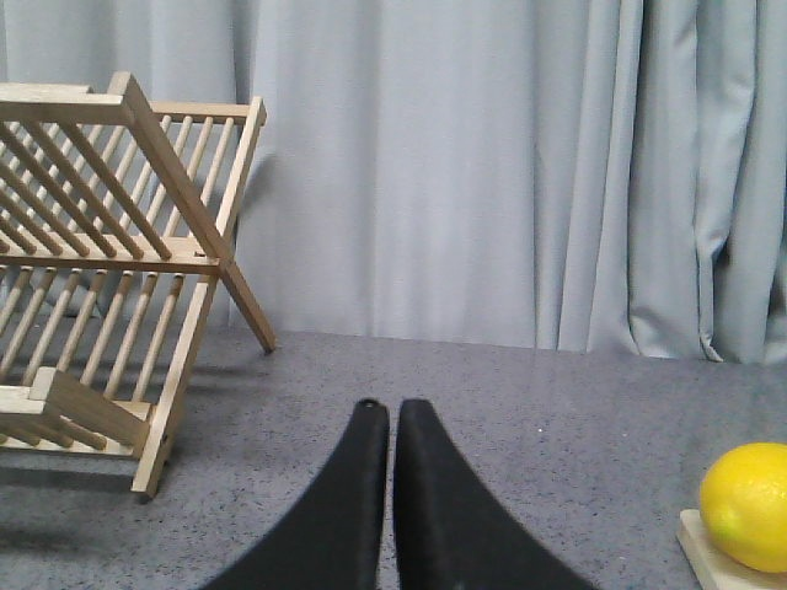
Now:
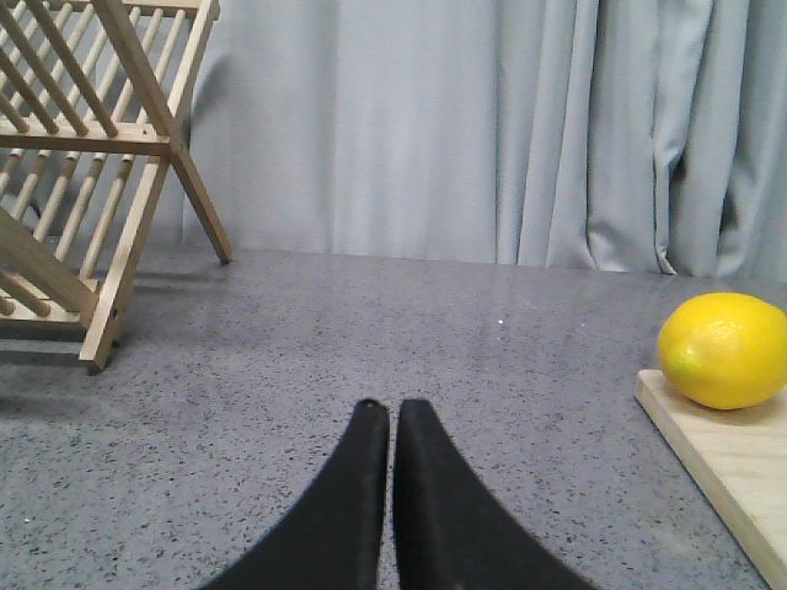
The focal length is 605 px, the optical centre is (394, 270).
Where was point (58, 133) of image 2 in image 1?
[115, 256]
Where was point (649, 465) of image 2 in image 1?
out of view
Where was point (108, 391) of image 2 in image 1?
[158, 525]
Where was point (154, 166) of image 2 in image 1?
[204, 285]
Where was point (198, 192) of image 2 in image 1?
[244, 297]
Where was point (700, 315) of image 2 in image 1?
[742, 474]
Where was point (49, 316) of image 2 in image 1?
[105, 449]
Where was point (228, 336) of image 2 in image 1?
[270, 451]
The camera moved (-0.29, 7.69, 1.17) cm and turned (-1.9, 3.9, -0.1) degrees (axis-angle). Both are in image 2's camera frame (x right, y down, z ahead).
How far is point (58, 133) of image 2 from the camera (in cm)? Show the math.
In image 1: (115, 256)
Lens distortion: small
Corrected for the turn = (115, 256) rotated by (1.9, -3.9, 0.1) degrees = (63, 235)
Shift in y = 235 - 133 = 102 px
Pixels from centre = 235 - 270 = -35 px
Depth = (focal length × move down - pixels from centre × move ahead) / shift = (605 × 7.69 - (-35) × 1.17) / 102 = (4652.45 - (-40.95)) / 102 = 4693.4 / 102 = 46.0 cm
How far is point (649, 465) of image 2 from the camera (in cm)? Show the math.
In image 1: out of view, so can't triangulate
Depth ≈ 32.6 cm
